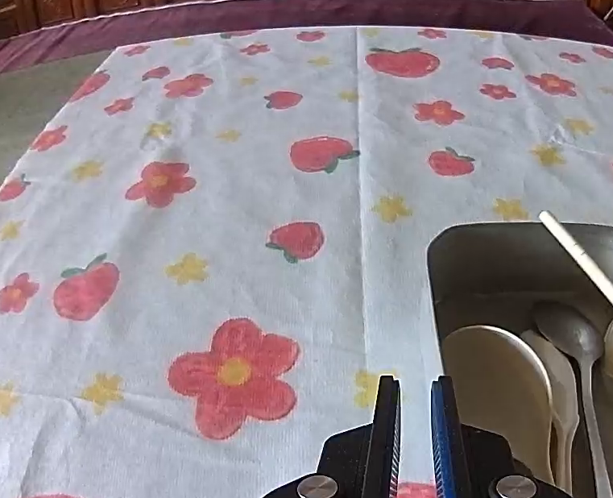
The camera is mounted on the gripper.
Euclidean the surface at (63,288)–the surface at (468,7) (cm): 98.9
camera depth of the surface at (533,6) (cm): 97.3
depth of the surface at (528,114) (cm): 40.6
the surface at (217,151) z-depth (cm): 39.2
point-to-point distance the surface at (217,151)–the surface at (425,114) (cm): 17.9
